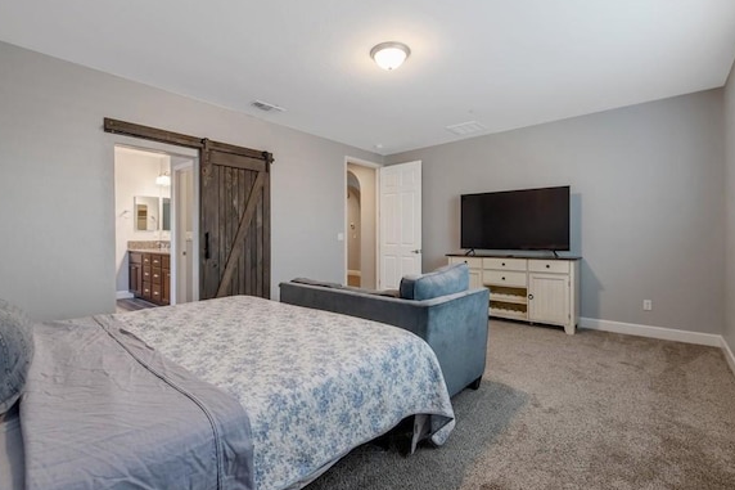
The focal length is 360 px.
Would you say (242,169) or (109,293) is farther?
(242,169)

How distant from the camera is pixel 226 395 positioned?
42.3 inches

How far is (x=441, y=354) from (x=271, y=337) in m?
1.03

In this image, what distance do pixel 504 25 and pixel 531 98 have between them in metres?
1.49

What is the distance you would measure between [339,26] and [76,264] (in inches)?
113

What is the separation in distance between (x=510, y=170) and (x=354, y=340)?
4.02 m

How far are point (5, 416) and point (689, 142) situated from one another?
17.1ft

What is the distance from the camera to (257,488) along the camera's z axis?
1.04m

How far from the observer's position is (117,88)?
10.7ft

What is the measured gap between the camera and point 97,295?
316cm

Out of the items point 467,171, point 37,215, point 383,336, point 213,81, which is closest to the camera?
point 383,336

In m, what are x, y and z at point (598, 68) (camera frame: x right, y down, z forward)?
(2.01, -1.53, 3.07)

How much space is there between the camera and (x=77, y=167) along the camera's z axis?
10.0 ft

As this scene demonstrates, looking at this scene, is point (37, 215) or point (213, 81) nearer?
point (37, 215)

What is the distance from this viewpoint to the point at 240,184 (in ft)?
13.7

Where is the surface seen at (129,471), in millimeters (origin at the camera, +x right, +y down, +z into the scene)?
(-529, 503, 800)

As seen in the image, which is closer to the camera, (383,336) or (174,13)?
(383,336)

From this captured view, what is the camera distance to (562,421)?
2.10 m

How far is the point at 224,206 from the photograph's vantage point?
13.2ft

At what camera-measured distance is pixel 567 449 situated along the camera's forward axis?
1.82 metres

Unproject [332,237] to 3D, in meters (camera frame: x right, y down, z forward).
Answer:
(-0.52, -0.11, 5.28)

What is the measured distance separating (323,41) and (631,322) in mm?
4255

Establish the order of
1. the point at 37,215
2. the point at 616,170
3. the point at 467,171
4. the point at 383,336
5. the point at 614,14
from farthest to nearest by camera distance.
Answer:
the point at 467,171 → the point at 616,170 → the point at 37,215 → the point at 614,14 → the point at 383,336
